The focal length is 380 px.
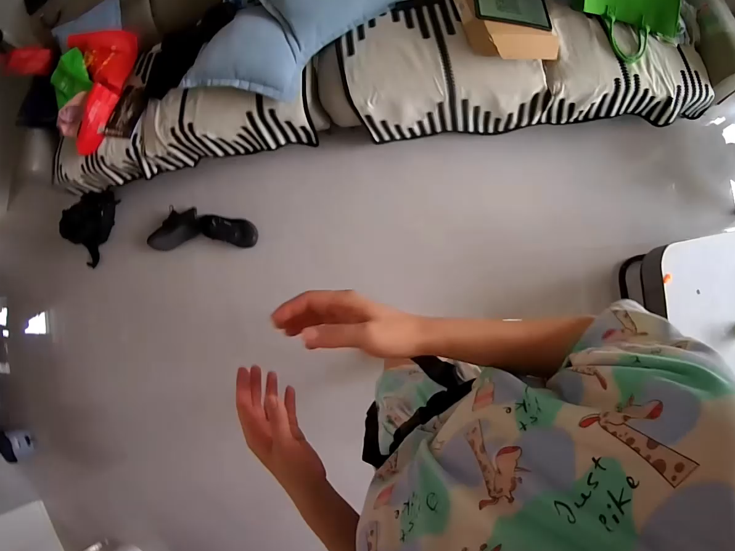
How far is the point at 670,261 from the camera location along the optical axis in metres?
0.921

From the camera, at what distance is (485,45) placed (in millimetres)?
960

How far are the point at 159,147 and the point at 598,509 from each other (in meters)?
1.647

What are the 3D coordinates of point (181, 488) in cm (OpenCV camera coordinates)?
(-118.5, 131.3, 187.5)

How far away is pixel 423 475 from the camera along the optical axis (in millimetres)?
283

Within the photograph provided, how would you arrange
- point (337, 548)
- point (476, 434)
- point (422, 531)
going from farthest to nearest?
point (337, 548)
point (476, 434)
point (422, 531)

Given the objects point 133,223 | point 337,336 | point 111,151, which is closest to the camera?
point 337,336

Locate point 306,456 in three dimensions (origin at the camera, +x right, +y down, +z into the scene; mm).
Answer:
(-71, 197, 380)

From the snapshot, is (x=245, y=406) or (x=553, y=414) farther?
(x=245, y=406)

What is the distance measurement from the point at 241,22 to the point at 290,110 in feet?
1.271

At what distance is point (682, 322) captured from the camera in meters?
0.956

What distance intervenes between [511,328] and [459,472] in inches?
6.38

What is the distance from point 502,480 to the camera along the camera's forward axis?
0.217m

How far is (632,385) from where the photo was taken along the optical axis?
19.4 centimetres

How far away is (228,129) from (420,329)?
4.089 feet

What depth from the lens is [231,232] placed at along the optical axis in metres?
1.541

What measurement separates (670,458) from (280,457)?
0.357 meters

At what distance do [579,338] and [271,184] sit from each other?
1.458 meters

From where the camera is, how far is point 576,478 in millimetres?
177

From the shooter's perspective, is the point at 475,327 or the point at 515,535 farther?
the point at 475,327

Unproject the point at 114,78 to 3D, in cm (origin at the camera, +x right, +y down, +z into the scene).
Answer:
(-118.8, -85.8, 126.8)

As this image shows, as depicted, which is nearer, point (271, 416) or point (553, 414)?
point (553, 414)

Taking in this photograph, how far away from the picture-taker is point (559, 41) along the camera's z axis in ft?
3.120
